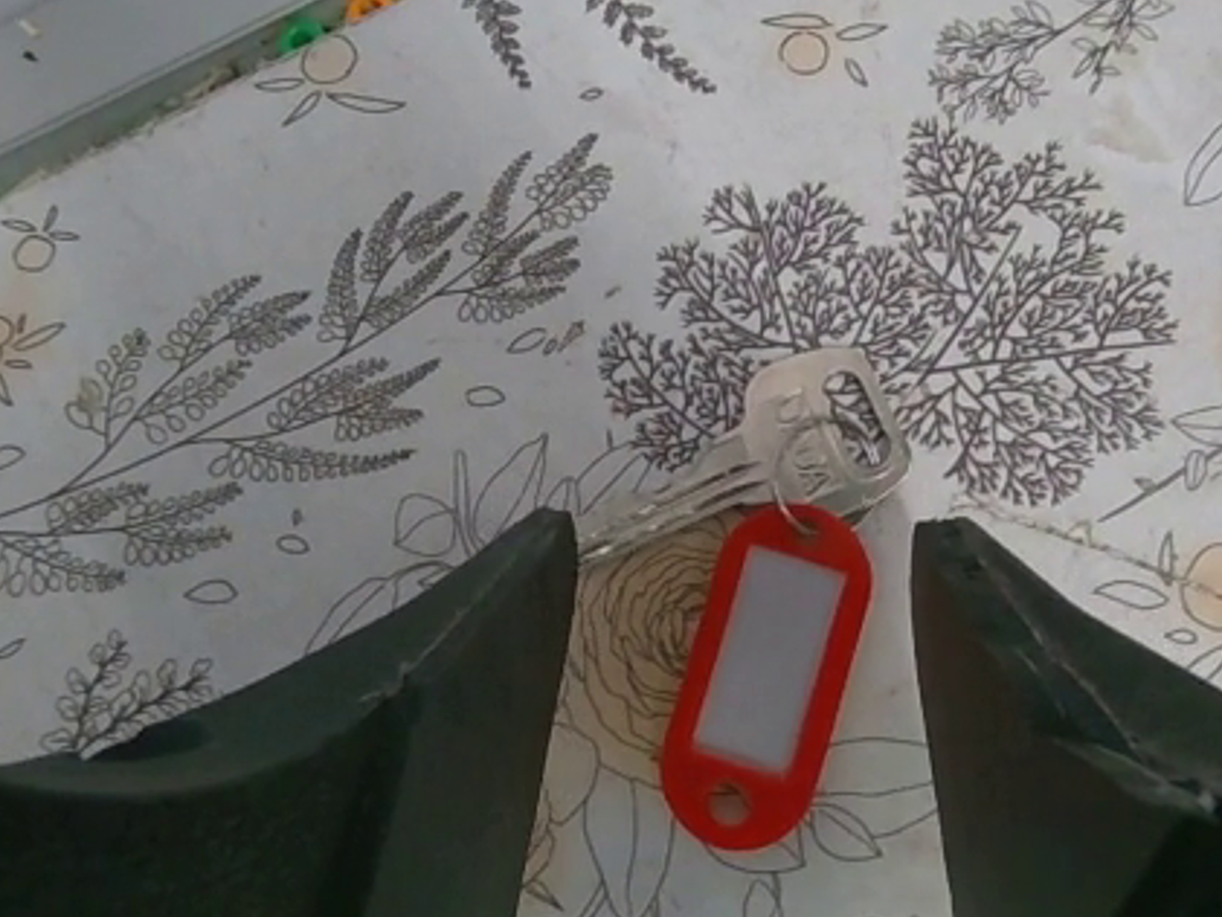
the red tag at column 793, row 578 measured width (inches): 0.8
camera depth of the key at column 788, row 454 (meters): 0.164
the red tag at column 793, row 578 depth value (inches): 6.3
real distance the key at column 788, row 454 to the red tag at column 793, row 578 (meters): 0.018
